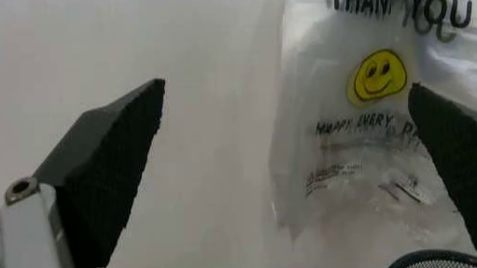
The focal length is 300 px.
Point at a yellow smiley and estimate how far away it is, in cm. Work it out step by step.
Location: (377, 75)
Edge pixels: (367, 57), (382, 98)
Size in pixels = √((382 - 367)² + (98 - 57)²) = 44 px
Actual size ≈ 6.4 cm
Distance from the camera = focal length · actual size / size in pixels = 300 · 6.4 / 44 = 43.6 cm
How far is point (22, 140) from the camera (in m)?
0.442
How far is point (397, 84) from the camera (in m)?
0.453
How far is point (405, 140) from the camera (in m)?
0.462
